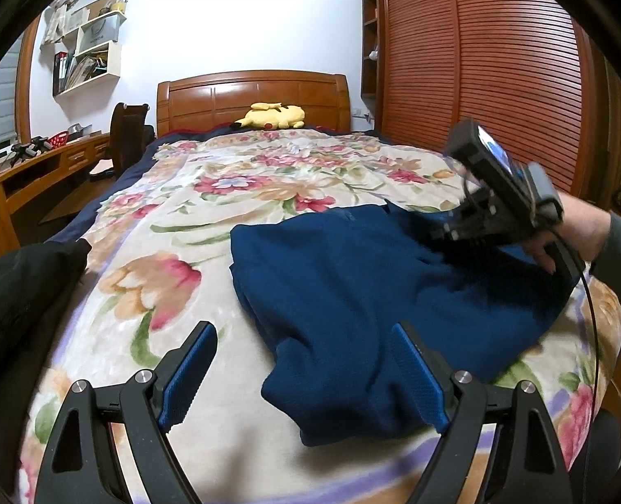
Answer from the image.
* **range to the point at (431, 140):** 114.0 cm
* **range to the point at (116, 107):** 71.4 cm
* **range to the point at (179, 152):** 110.9 cm
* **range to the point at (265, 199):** 50.9 cm
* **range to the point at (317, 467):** 11.5 cm
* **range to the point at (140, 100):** 126.9 cm
